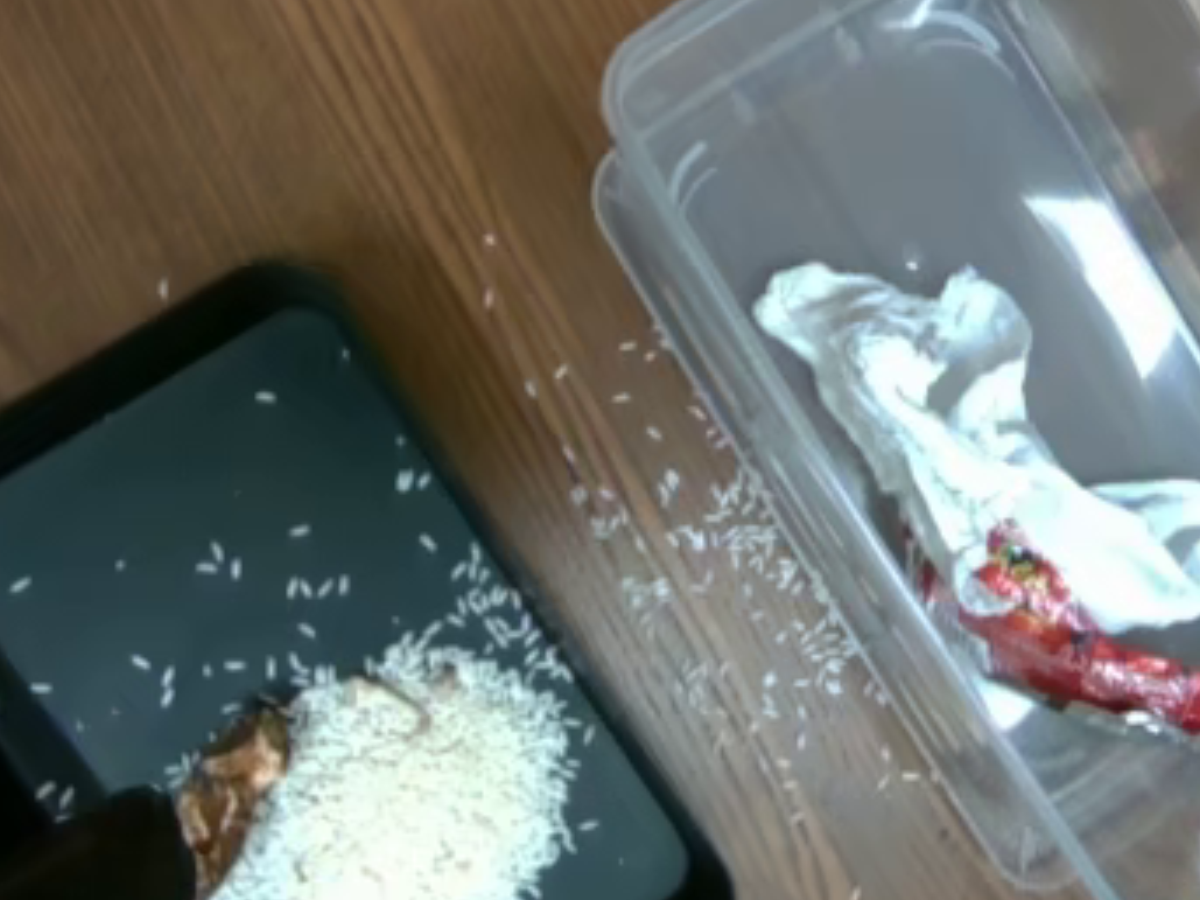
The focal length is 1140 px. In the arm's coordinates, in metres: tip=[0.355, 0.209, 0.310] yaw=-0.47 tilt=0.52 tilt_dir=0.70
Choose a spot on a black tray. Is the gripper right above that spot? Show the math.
Black tray: pixel (1, 572)
Where the gripper would land: (544, 561)
Gap right in the image ≈ -0.176 m
Gap up in the image ≈ -0.002 m
Image right, in the arm's axes = (cos(yaw), sin(yaw)) = (cos(-0.47), sin(-0.47)) = (0.892, -0.453)
Image up, in the arm's axes = (-sin(yaw), cos(yaw)) = (0.453, 0.892)
Move = gap right × image right + gap up × image up = -0.176 × (0.892, -0.453) + (-0.002) × (0.453, 0.892) = (-0.158, 0.078) m
Goal = tip + move = (0.355, 0.209) + (-0.158, 0.078) = (0.197, 0.287) m
Distance to move = √((-0.158)² + 0.078²) = 0.176 m
Lined up (within 0.02 m)? 0.176 ≥ 0.02, so no
